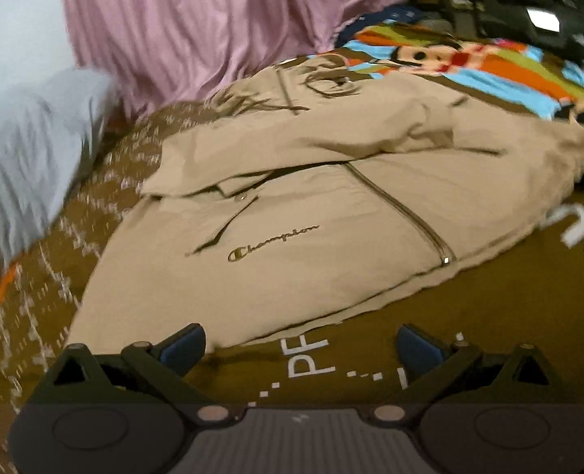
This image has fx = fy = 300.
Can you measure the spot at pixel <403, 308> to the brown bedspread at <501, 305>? Roughly 6.0 cm
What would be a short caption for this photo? Tan hooded top spread on a bed
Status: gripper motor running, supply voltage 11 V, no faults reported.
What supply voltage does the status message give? The status message gives a supply voltage of 11 V.
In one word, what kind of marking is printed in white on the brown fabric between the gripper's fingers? letters
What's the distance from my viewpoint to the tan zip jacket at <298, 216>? Roughly 25.4 cm
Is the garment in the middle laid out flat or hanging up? laid out flat
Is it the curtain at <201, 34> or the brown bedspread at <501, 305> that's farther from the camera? The curtain
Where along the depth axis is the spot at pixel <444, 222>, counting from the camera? Roughly 20.0 cm
